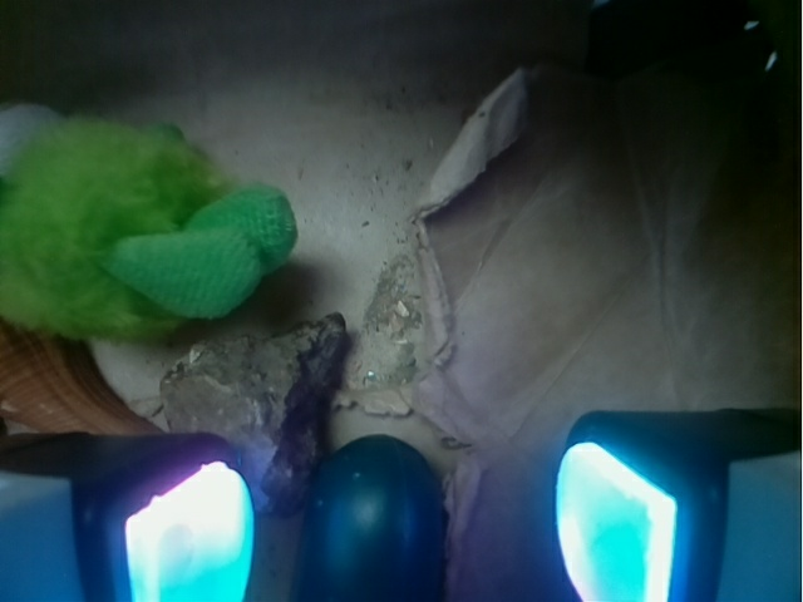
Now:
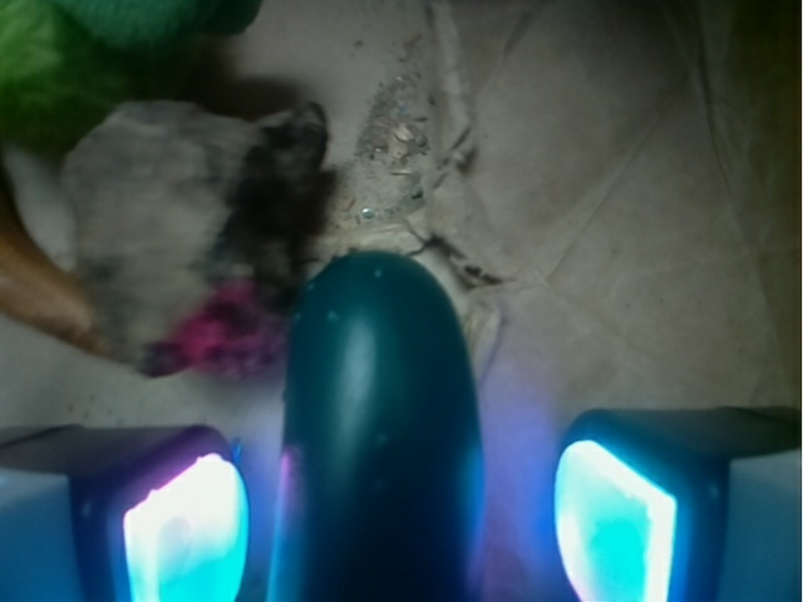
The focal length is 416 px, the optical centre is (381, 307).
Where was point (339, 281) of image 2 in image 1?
[349, 475]
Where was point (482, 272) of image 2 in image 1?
[456, 441]
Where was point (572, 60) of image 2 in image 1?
[543, 254]
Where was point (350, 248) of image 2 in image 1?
[358, 405]
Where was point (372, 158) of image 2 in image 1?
[376, 330]
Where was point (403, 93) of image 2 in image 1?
[402, 272]
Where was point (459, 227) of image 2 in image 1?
[438, 408]
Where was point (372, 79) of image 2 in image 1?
[377, 259]
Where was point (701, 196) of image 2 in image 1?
[645, 369]
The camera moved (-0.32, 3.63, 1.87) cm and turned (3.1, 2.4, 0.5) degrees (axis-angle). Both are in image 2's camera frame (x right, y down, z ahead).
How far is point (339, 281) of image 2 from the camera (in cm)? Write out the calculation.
Same point in image 1: (349, 475)
Lens distortion: small
Corrected for the turn = (349, 475) rotated by (-3.1, -2.4, -0.5) degrees = (332, 503)
Shift in y = 503 - 281 = 222 px
Pixels from centre = 503 - 307 = 196 px
Depth = (focal length · move down - pixels from centre · move ahead) / shift = (416 · 3.63 - 196 · 1.87) / 222 = (1510.08 - 366.52) / 222 = 1143.56 / 222 = 5.2 cm
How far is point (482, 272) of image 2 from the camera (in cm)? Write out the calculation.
Same point in image 1: (456, 441)
Lens distortion: small
Corrected for the turn = (456, 441) rotated by (-3.1, -2.4, -0.5) degrees = (441, 465)
Shift in y = 465 - 272 = 193 px
Pixels from centre = 465 - 307 = 158 px
Depth = (focal length · move down - pixels from centre · move ahead) / shift = (416 · 3.63 - 158 · 1.87) / 193 = (1510.08 - 295.46) / 193 = 1214.62 / 193 = 6.3 cm
